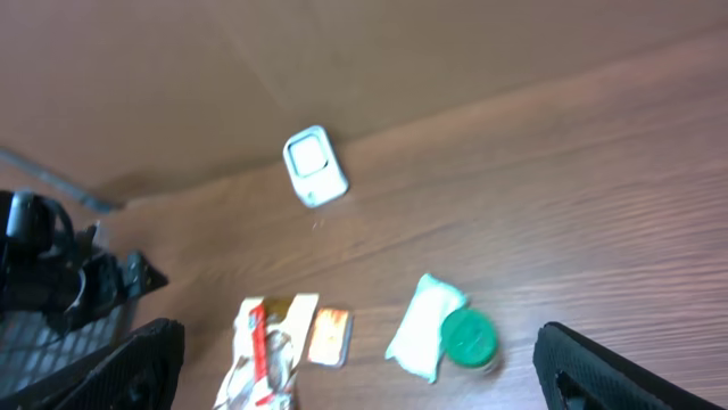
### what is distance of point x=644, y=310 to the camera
About 443 millimeters.

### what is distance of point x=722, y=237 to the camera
About 451 millimeters.

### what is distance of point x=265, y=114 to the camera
About 755 millimeters.

